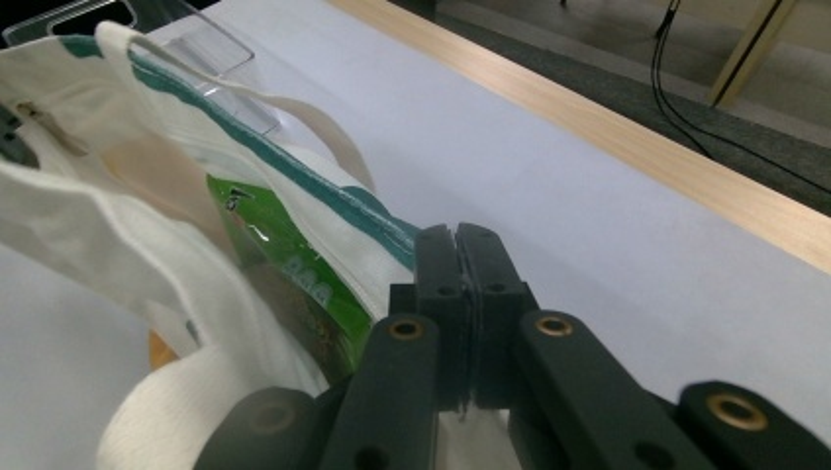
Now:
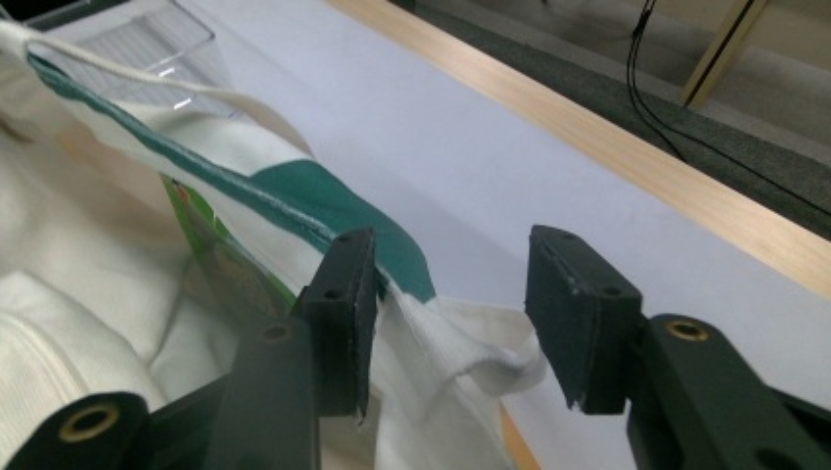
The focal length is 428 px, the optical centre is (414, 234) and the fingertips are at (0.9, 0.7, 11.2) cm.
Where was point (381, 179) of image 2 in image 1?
[420, 186]
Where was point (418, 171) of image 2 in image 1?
[454, 178]
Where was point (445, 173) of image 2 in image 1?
[481, 180]
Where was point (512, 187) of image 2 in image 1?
[548, 192]
